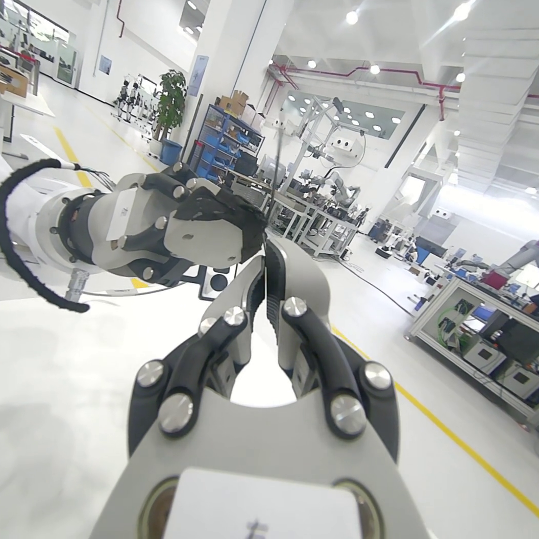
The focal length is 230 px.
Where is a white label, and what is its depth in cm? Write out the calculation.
Position in the image: (213, 504)
Edges: (173, 503), (356, 503)
Size in pixels = 356 - 173 = 183 px
Actual size ≈ 3.4 cm
Distance = focal length * actual size / size in pixels = 230 * 3.4 / 183 = 4.3 cm
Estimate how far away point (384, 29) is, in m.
4.07
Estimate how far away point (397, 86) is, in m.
5.03
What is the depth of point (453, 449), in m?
1.51
